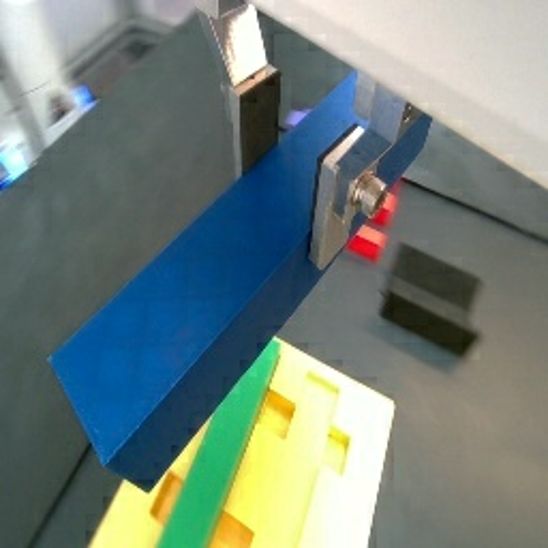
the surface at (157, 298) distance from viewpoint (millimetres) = 132
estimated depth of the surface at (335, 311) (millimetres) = 483
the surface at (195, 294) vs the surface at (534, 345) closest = surface at (195, 294)
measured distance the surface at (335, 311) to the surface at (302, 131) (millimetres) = 328
